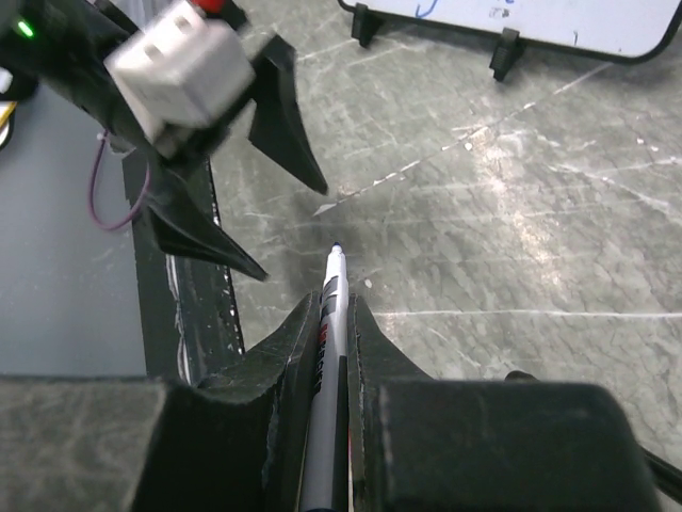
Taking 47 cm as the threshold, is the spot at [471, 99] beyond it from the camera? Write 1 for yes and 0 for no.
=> 0
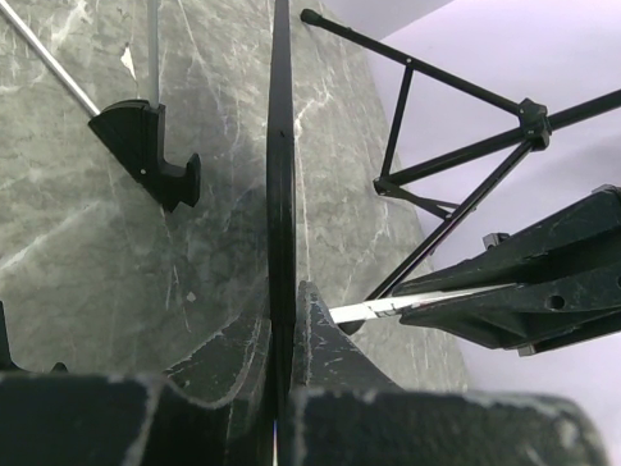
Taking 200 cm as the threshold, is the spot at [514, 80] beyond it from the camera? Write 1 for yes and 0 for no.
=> 0
